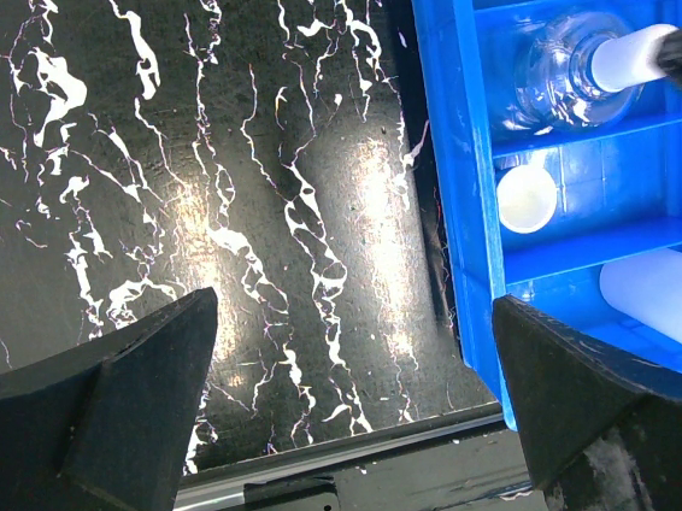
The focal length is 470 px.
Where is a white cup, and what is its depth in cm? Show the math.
Location: (525, 193)
Edges: (527, 165), (527, 233)
Apparent size = 233 - 165 = 68 px
Physical size ≈ 4.5 cm
Depth = focal length × physical size / apparent size = 470 × 4.5 / 68 = 31.1 cm
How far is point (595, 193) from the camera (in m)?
0.362
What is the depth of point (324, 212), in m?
0.335
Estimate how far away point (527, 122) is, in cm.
32.9
